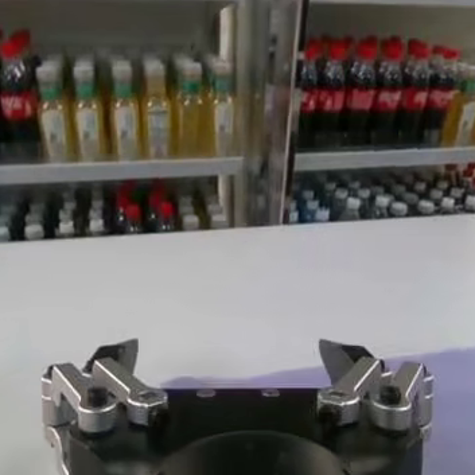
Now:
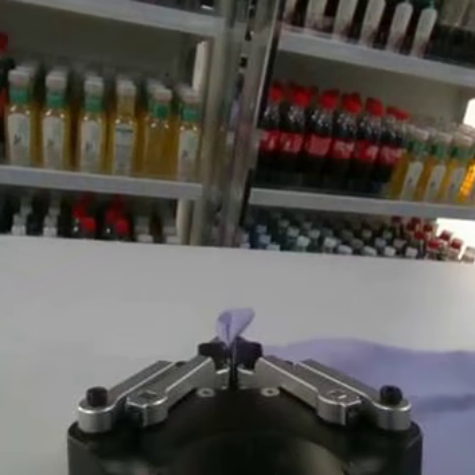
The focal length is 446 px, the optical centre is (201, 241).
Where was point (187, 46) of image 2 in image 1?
[210, 13]
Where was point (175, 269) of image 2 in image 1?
[234, 255]
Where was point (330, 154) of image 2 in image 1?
[375, 106]
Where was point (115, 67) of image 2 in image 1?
[139, 48]
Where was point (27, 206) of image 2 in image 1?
[71, 201]
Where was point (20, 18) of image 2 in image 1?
[39, 11]
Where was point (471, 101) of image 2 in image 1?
out of view
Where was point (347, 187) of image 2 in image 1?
[396, 140]
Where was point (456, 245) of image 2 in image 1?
out of view
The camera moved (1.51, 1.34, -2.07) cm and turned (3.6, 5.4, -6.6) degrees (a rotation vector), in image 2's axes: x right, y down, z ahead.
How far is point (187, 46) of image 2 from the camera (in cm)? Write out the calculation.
In image 1: (210, 13)
Lens distortion: small
Without the rotation = (210, 13) rotated by (-3.6, -5.4, 6.6) degrees = (192, 47)
Disparity in x = 192 - 187 = 5 px, too small to triangulate
Estimated depth ≈ 127.3 cm
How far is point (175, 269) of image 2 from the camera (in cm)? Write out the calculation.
In image 1: (234, 255)
Lens distortion: small
Without the rotation = (234, 255) rotated by (-3.6, -5.4, 6.6) degrees = (189, 284)
Disparity in y = 284 - 269 = 15 px
Pixels from centre = 284 - 241 = 43 px
Depth = (focal length * move down - pixels from centre * move ahead) / disparity = (446 * 1.34 - 43 * (-2.07)) / 15 = (597.64 - (-89.01)) / 15 = 686.65 / 15 = 45.8 cm
